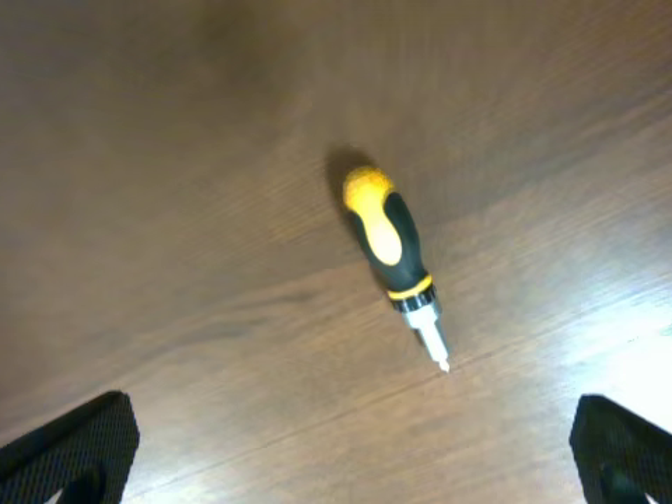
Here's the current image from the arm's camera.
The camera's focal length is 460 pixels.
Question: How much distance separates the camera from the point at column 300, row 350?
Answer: 0.276 metres

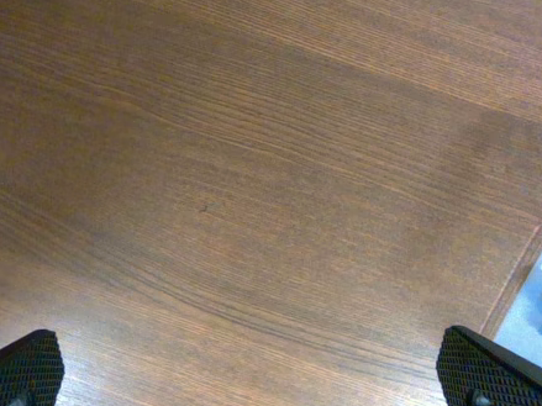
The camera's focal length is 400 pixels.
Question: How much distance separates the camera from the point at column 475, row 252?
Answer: 0.379 metres

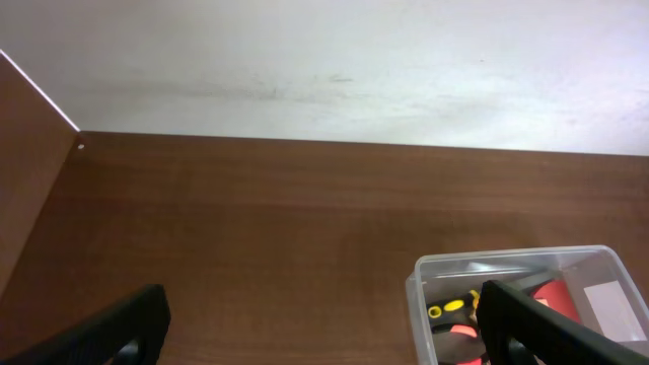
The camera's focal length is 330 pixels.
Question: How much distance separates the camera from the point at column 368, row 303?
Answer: 0.539 metres

